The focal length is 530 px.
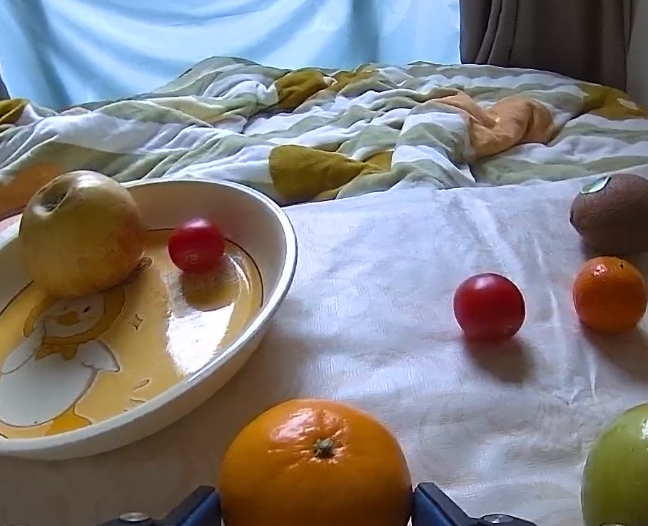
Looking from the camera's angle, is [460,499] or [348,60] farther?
[348,60]

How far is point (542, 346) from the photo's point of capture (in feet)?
0.722

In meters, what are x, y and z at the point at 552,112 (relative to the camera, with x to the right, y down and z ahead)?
(0.411, -0.294, 0.893)

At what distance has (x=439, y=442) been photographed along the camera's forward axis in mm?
185

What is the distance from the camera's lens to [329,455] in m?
0.128

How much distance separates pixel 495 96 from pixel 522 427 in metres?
0.970

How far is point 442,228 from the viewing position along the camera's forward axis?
0.299m

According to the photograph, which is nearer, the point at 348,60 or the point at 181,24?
the point at 181,24

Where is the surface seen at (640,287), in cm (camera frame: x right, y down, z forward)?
(14.5, 0.5, 21.4)

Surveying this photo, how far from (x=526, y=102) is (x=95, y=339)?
86.0cm

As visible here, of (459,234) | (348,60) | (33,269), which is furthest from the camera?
(348,60)

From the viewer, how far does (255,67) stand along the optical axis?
3.957ft

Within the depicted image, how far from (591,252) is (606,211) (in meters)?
0.027

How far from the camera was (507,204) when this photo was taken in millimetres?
320

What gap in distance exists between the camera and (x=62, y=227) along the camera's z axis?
24.2 cm

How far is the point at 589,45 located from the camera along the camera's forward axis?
49.57 inches

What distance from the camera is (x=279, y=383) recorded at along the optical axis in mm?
215

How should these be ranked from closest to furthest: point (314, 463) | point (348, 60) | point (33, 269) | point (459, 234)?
1. point (314, 463)
2. point (33, 269)
3. point (459, 234)
4. point (348, 60)

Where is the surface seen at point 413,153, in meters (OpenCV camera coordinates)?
(0.115, -0.146, 0.681)

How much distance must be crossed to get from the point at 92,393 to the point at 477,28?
1.402 metres

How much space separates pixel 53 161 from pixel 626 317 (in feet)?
2.749

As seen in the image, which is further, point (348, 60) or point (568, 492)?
point (348, 60)

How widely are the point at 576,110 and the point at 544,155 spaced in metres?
0.227
